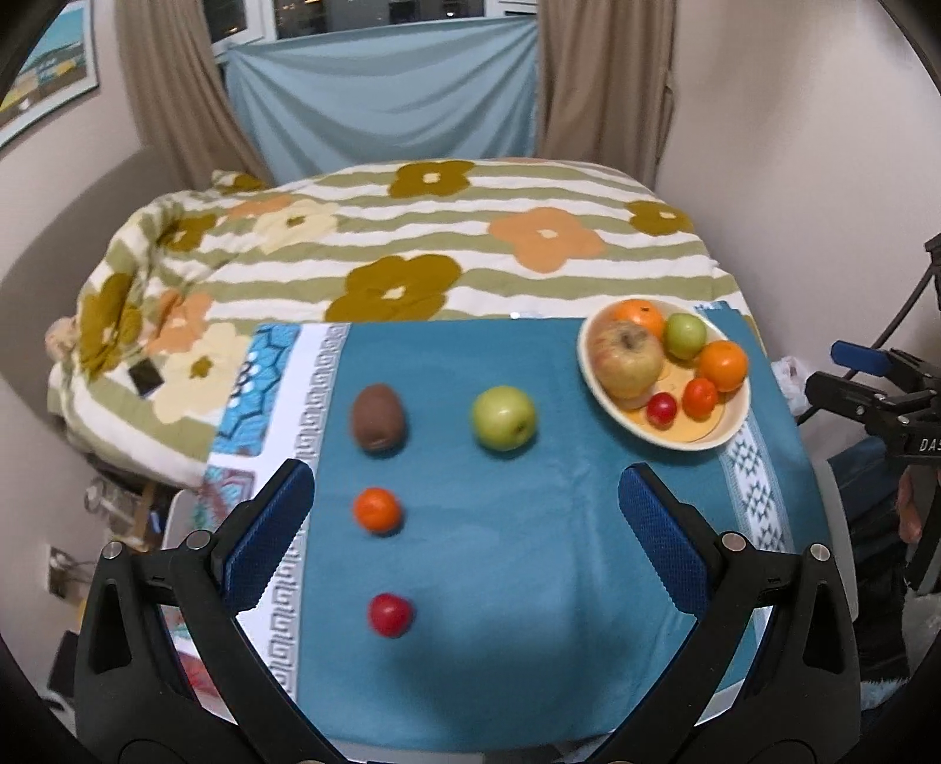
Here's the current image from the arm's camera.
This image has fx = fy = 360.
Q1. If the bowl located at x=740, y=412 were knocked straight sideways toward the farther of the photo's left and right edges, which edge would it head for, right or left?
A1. Left.

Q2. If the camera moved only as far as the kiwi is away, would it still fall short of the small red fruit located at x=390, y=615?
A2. No.

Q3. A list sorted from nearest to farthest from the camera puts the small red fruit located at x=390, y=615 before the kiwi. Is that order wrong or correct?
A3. Correct.

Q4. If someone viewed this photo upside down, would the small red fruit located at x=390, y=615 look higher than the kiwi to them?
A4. Yes.

